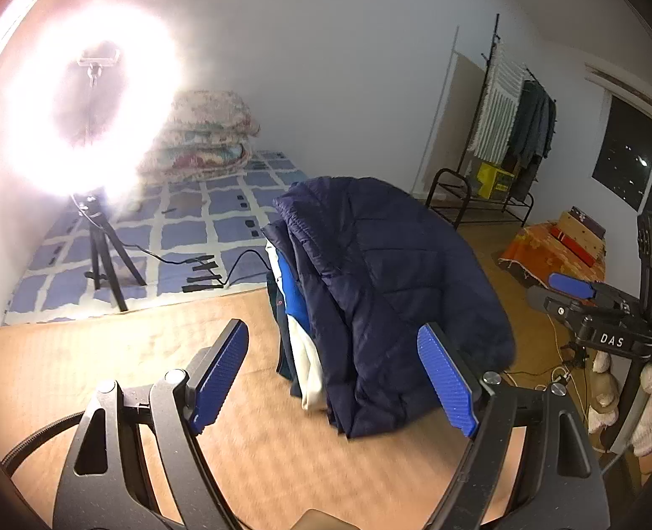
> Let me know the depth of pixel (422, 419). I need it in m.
0.303 m
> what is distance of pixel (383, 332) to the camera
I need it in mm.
214 mm
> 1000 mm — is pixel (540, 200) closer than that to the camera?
no
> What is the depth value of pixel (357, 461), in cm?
25.2 cm
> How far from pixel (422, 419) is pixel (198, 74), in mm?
1426 mm
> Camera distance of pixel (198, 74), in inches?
33.7 in
